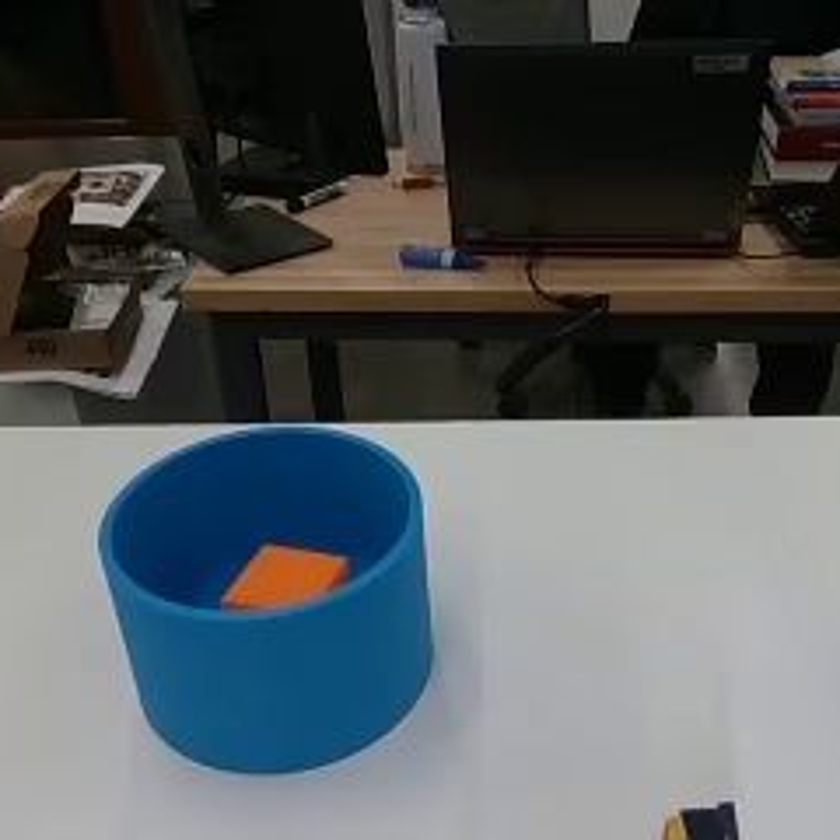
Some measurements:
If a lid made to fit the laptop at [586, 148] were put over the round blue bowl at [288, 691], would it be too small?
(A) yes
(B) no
B
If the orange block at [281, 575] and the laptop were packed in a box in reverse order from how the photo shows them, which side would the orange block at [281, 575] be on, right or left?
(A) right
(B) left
A
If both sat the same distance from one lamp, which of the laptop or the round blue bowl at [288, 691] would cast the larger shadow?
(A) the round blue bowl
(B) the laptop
B
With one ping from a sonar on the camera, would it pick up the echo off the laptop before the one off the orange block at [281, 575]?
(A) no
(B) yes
A
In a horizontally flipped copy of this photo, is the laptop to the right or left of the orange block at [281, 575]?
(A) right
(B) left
B
